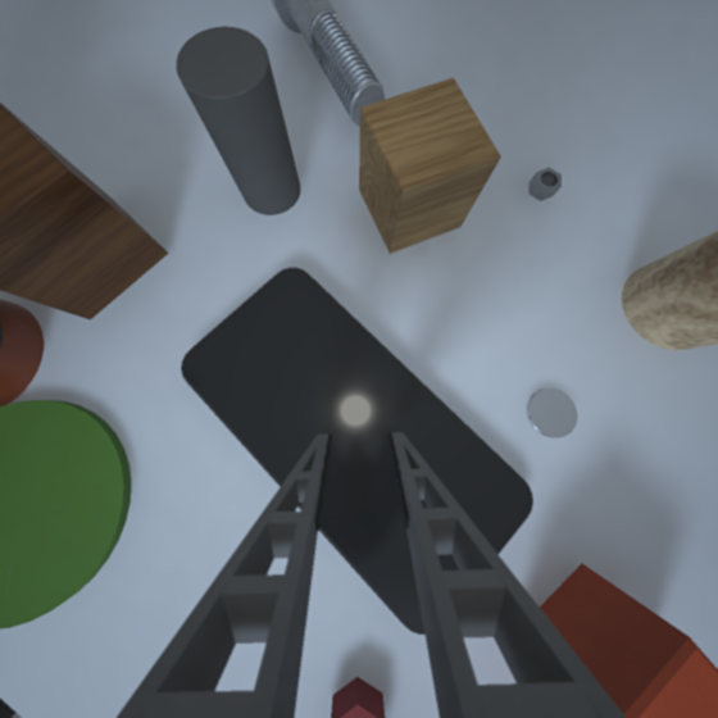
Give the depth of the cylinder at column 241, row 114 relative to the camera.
Roughly 3.6 in.
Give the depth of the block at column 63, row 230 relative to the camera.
Roughly 3.8 in.
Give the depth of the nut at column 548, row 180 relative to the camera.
Roughly 5.6 in.
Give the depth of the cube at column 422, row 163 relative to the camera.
Roughly 3.8 in.
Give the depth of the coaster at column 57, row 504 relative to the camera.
Roughly 4.3 in.
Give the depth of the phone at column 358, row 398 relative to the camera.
Roughly 4.5 in.
